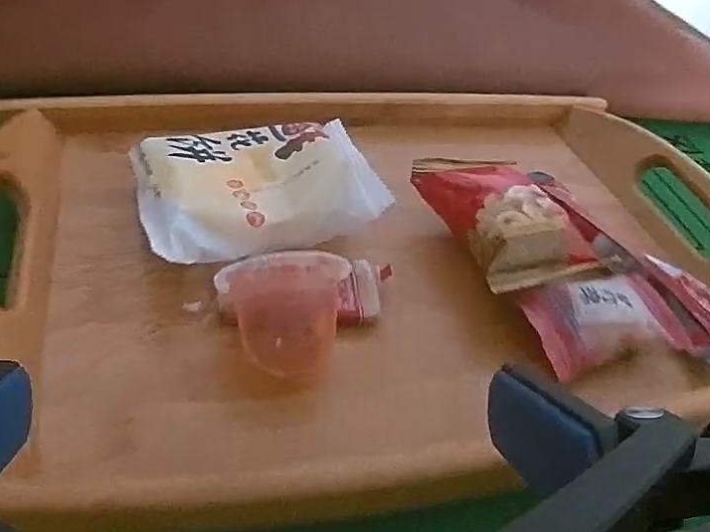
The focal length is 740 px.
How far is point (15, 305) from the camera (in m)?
0.27
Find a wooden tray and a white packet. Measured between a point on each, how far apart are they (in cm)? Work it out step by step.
Wooden tray: pixel (155, 431), depth ≈ 23.8 cm
White packet: pixel (216, 197), depth ≈ 30.4 cm
Offset in the image plane ≈ 8.0 cm
Depth offset = 30.4 - 23.8 = 6.6 cm
Distance = sqrt(offset in the image plane^2 + depth offset^2) = sqrt(8.0^2 + 6.6^2) = 10.4 cm
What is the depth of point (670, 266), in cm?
30.4
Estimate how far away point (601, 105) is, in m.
0.45
